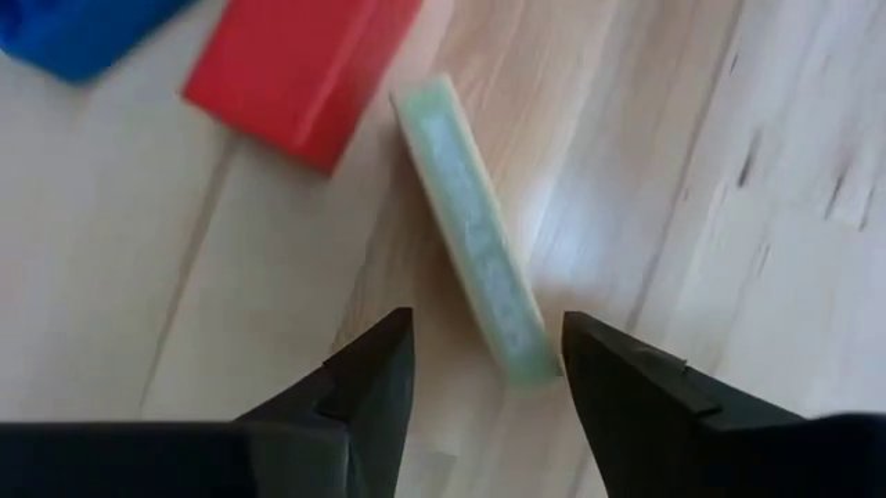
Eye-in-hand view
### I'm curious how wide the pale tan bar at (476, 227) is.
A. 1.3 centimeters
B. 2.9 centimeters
A.

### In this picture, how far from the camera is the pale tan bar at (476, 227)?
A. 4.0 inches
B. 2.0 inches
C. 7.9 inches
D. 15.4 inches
A.

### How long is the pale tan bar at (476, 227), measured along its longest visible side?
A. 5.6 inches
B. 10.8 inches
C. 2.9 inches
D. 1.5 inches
C.

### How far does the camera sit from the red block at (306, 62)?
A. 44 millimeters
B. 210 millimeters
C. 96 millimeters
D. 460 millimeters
C.

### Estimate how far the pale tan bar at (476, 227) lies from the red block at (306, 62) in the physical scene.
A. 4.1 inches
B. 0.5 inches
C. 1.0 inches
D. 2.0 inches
D.

